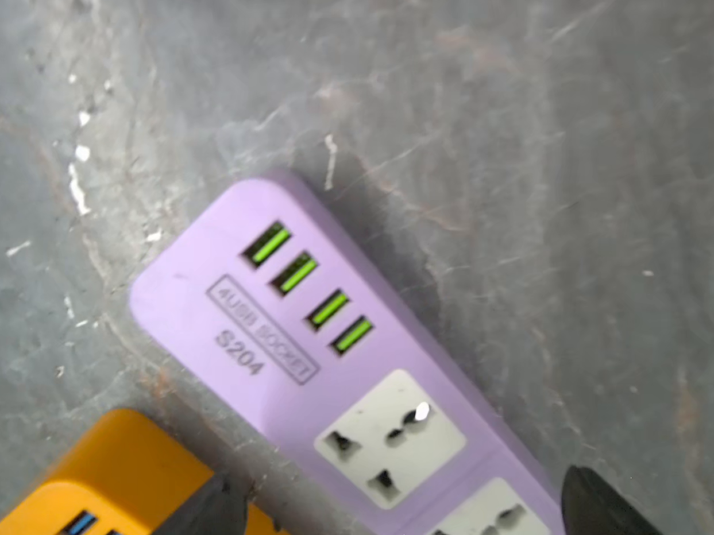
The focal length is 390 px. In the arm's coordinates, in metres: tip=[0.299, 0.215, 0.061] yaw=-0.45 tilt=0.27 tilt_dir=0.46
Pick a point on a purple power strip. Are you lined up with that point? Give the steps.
Purple power strip: at (281, 314)
Where the gripper would land: (385, 429)
Gap right in the image ≈ -0.027 m
Gap up in the image ≈ 0.036 m
Image right, in the arm's axes = (cos(yaw), sin(yaw)) = (cos(-0.45), sin(-0.45)) = (0.900, -0.435)
Image up, in the arm's axes = (-sin(yaw), cos(yaw)) = (0.435, 0.900)
Move = gap right · image right + gap up · image up = -0.027 · (0.900, -0.435) + 0.036 · (0.435, 0.900) = (-0.009, 0.044) m
Target = tip + move = (0.299, 0.215) + (-0.009, 0.044) = (0.290, 0.259) m
Distance to move = √((-0.009)² + 0.044²) = 0.045 m
Lined up (within 0.02 m)? 0.045 ≥ 0.02, so no
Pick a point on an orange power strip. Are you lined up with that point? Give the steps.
Orange power strip: at (90, 527)
Where the gripper would land: (385, 429)
Gap right in the image ≈ -0.085 m
Gap up in the image ≈ -0.022 m
Image right, in the arm's axes = (cos(yaw), sin(yaw)) = (cos(-0.45), sin(-0.45)) = (0.900, -0.435)
Image up, in the arm's axes = (-sin(yaw), cos(yaw)) = (0.435, 0.900)
Move = gap right · image right + gap up · image up = -0.085 · (0.900, -0.435) + (-0.022) · (0.435, 0.900) = (-0.086, 0.017) m
Target = tip + move = (0.299, 0.215) + (-0.086, 0.017) = (0.213, 0.232) m
Distance to move = √((-0.086)² + 0.017²) = 0.088 m
Lined up (within 0.02 m)? 0.088 ≥ 0.02, so no
